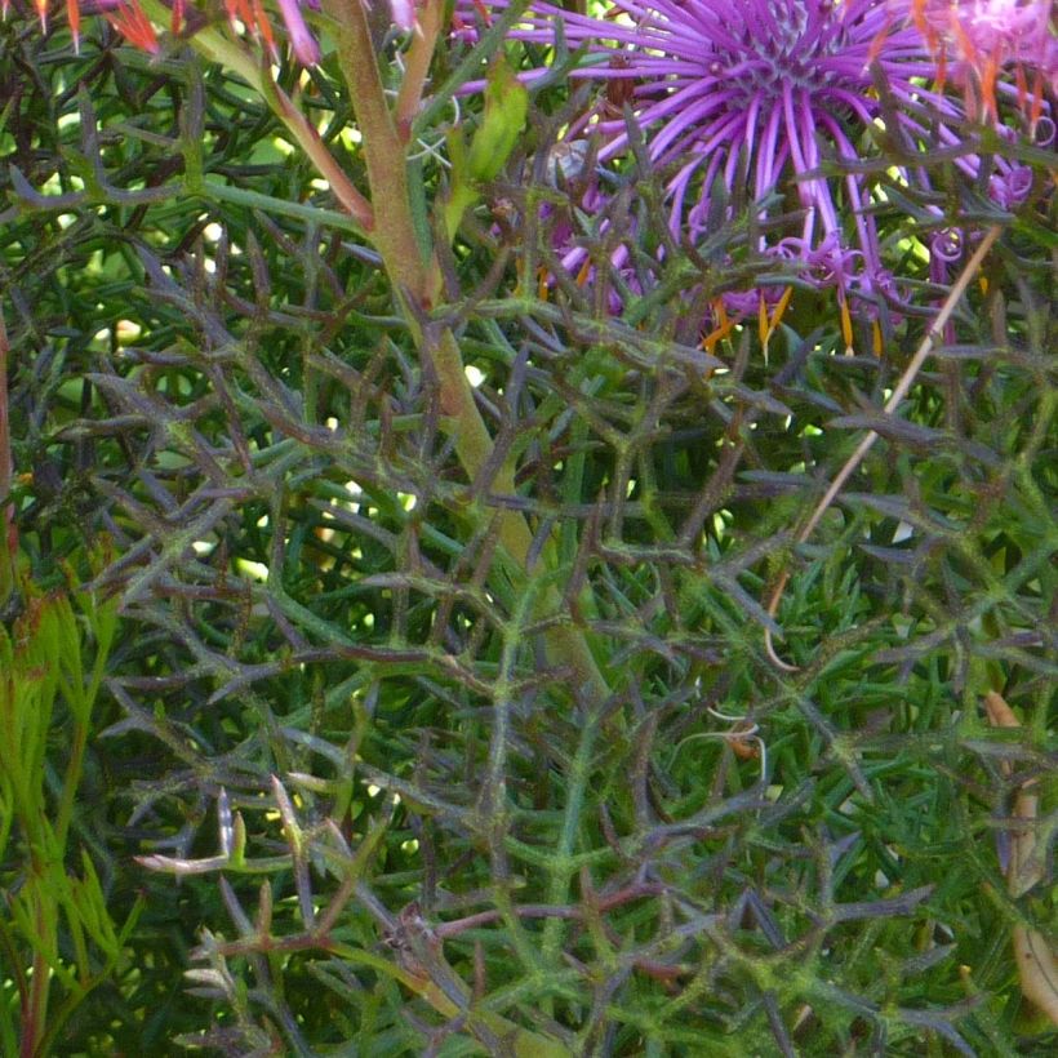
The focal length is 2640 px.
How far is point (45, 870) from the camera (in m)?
0.303
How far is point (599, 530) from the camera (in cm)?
28.4
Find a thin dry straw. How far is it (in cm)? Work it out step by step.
Pixel: (872, 434)
Edge pixels: (764, 647), (996, 225)
Size in the image = √((996 − 764)² + (647 − 225)²) = 482 px
True size ≈ 5.3 cm
Depth = focal length × true size ÷ size in the image = 2640 × 5.3 ÷ 482 = 29.0 cm
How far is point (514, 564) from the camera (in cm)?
29.6
